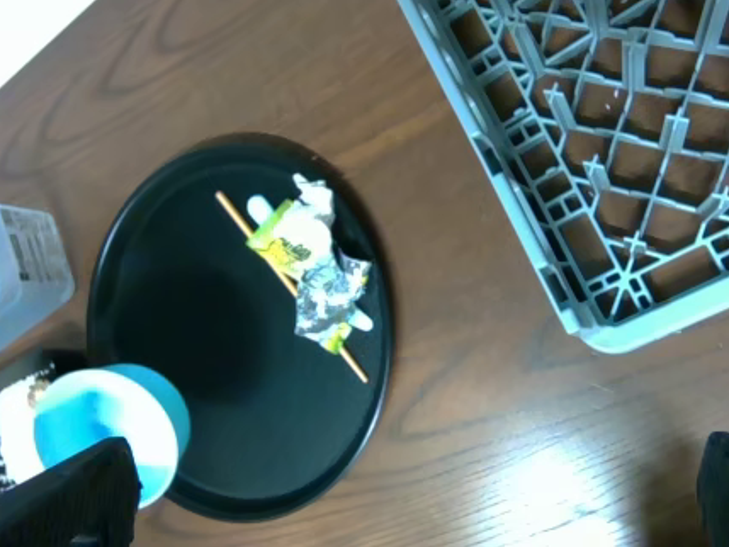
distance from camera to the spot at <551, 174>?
40.5 cm.

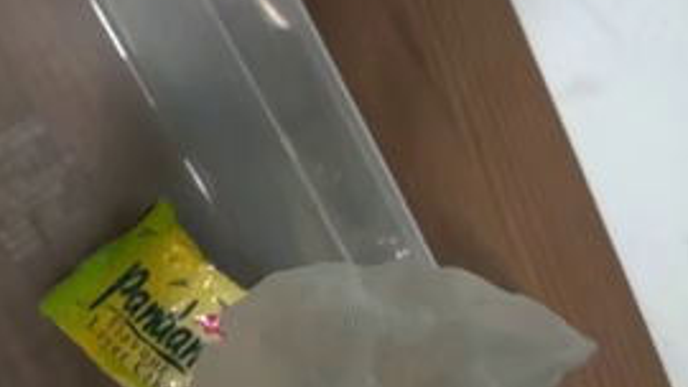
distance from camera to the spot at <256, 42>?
25.0 cm.

